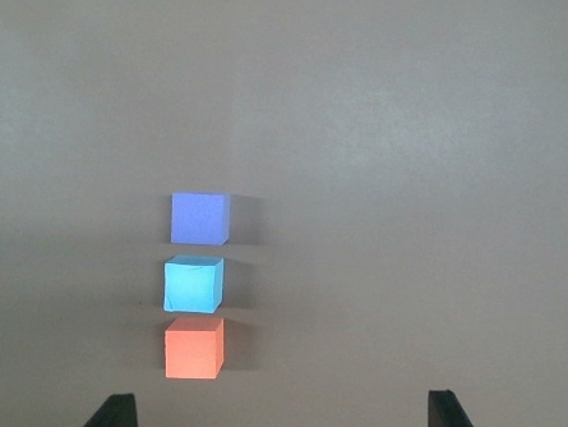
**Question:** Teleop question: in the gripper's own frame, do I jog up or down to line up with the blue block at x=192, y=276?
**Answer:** Shift down.

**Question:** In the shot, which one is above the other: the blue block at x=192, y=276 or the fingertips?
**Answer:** In the shot, the blue block at x=192, y=276 is above the fingertips.

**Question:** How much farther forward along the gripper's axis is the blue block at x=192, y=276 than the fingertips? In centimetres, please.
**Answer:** I'd say 42.6 centimetres.

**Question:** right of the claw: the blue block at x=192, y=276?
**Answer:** No

